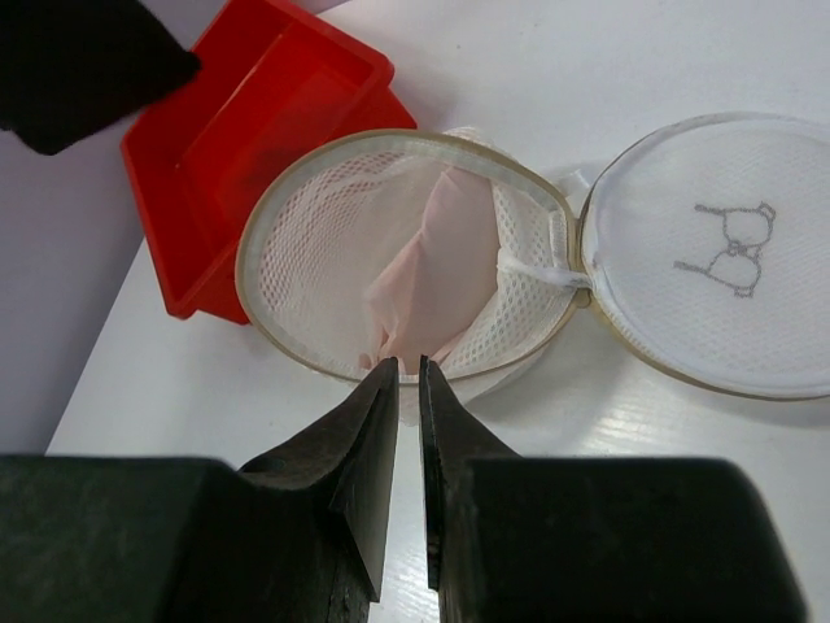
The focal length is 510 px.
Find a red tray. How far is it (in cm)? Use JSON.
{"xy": [287, 85], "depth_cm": 66.5}
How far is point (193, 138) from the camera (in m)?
0.754
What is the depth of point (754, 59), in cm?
31.9
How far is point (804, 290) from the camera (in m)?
0.252
